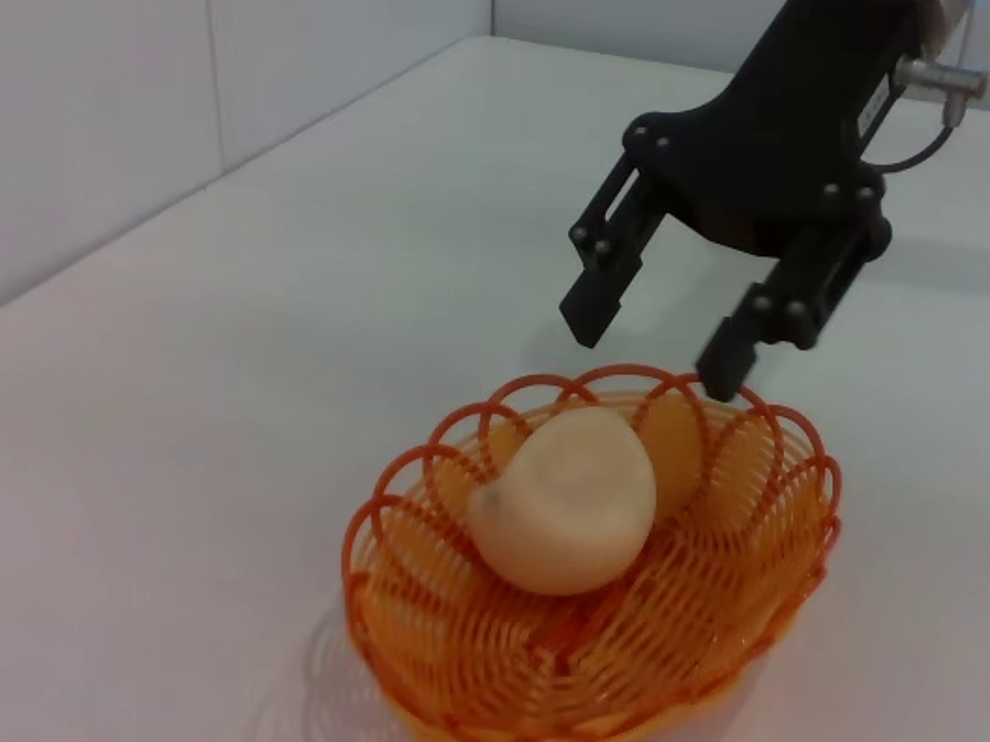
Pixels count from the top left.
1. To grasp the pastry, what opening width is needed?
Around 2.7 in across.
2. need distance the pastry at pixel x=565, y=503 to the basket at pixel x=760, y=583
Somewhere around 2.7 in.
